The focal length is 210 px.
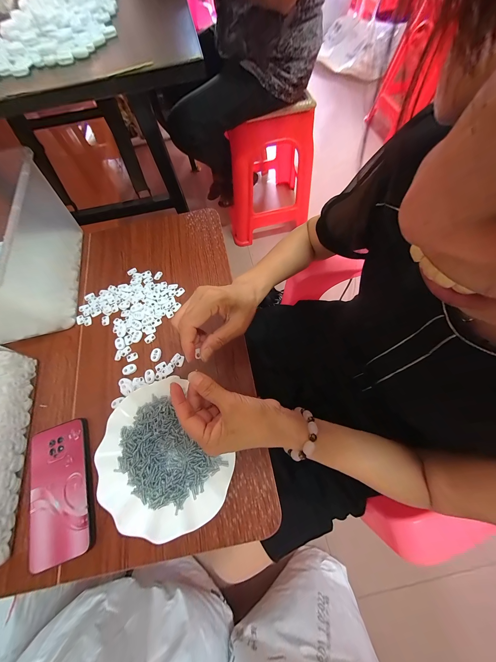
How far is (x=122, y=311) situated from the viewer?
0.39 metres

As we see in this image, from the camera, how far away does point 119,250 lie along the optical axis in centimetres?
43.9

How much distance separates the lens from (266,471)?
29.6 centimetres

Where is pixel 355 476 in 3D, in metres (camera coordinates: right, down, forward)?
(0.126, 0.171, 0.248)

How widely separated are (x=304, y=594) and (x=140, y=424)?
62.6 centimetres

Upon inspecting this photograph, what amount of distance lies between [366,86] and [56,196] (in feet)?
7.78

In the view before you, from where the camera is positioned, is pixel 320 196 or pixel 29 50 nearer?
pixel 29 50

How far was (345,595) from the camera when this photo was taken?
1.895 ft

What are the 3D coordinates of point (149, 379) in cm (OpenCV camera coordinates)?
(-15.9, 7.9, 33.9)

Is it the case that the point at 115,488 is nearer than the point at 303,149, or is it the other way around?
the point at 115,488

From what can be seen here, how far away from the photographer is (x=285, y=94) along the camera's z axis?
2.017 feet

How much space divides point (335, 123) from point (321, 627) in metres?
2.74

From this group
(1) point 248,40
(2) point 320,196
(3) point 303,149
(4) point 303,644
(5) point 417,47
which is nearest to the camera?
(4) point 303,644

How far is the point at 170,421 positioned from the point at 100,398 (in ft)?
0.45

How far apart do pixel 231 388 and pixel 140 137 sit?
1.86m

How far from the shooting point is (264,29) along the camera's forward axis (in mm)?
511

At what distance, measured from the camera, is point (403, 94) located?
49.84 inches

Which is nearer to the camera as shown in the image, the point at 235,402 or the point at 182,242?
the point at 235,402

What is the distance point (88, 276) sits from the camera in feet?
1.38

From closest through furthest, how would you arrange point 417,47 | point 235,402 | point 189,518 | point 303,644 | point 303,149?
point 235,402 < point 189,518 < point 303,644 < point 303,149 < point 417,47

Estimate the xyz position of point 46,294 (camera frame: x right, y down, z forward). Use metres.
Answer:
(-0.357, -0.065, 0.373)

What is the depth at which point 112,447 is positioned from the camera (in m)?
0.30

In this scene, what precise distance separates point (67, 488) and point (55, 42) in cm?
62.0
